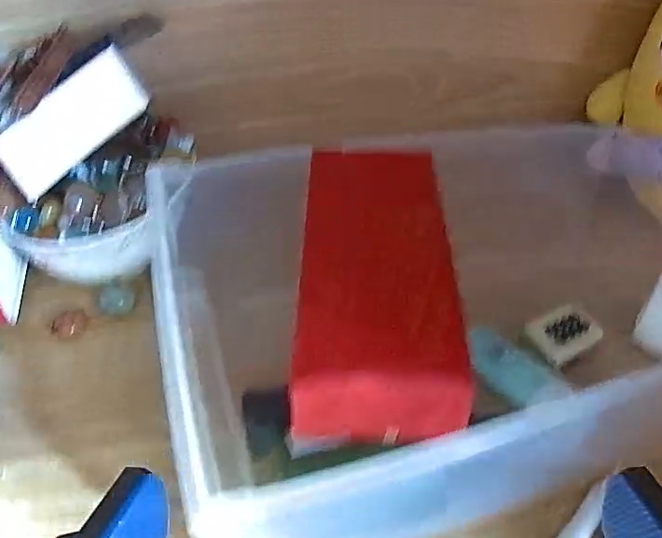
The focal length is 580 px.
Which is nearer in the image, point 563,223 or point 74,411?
point 74,411

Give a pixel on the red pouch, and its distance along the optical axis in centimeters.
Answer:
(379, 292), 18.5 centimeters

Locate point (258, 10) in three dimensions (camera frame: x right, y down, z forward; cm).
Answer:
(-4.3, -14.5, 29.7)

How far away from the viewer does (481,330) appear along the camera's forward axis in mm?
252

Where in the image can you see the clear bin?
(482, 498)

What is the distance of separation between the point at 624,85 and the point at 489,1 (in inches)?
4.82

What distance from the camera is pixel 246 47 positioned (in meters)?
0.31

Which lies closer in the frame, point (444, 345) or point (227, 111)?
point (444, 345)

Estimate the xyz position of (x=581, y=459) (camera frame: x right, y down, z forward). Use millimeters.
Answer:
(91, 69, 187)

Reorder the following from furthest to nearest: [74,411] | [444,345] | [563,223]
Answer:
1. [563,223]
2. [74,411]
3. [444,345]

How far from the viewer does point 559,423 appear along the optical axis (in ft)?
0.48

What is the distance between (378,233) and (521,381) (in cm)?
8.9

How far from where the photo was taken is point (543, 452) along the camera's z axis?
163 millimetres

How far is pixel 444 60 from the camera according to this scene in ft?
1.13

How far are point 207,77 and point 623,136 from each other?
23.9 centimetres

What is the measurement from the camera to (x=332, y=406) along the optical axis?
16.3cm

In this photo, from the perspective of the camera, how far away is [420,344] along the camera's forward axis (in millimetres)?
169

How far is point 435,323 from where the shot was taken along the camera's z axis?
17.6cm

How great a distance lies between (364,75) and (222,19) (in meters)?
0.09
